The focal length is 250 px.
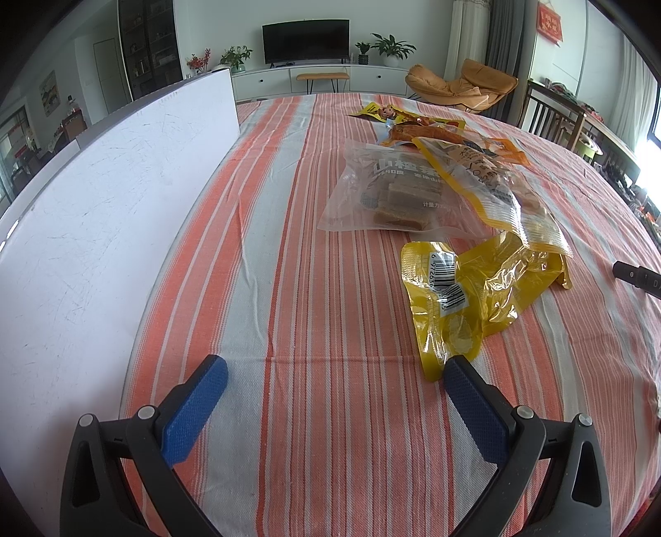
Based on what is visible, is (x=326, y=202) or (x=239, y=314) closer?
(x=239, y=314)

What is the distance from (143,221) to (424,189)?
18.4cm

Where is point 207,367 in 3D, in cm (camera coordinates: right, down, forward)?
(-5.3, 3.6, 9.2)

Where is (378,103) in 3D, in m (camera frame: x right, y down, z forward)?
(0.073, -0.302, 0.347)

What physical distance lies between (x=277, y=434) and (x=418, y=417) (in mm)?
61

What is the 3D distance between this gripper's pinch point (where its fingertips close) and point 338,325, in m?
0.016

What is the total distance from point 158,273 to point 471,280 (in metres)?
0.187

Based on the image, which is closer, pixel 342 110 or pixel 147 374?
pixel 147 374

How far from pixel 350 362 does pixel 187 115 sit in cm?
21.5

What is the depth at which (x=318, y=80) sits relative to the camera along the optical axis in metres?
1.877

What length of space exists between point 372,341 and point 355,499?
74 mm

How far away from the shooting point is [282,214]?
17.2 cm

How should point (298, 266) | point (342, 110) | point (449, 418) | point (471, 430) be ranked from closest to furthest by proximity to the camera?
1. point (471, 430)
2. point (449, 418)
3. point (298, 266)
4. point (342, 110)

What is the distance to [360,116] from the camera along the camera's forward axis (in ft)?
1.001

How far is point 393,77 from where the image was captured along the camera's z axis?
1.845m

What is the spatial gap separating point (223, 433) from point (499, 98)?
234.3 centimetres

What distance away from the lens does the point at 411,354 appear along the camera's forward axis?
113 millimetres

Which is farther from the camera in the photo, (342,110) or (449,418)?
(342,110)

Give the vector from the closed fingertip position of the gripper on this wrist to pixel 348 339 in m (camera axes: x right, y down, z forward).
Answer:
(0.007, -0.008, -0.013)

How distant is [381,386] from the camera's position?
0.104m

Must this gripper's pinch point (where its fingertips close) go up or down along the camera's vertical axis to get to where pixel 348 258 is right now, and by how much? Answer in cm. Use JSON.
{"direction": "up", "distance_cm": 4.8}

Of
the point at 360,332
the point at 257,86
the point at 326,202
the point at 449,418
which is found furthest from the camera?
the point at 257,86

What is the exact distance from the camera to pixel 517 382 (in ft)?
0.324

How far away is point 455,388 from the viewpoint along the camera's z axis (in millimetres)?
91

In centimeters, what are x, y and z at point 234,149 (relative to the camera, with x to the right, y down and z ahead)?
(-11.5, -15.1, 24.6)

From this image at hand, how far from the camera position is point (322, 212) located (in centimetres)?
17.2

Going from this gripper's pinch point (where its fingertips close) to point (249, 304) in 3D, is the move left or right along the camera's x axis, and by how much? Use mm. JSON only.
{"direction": "left", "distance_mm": 45}
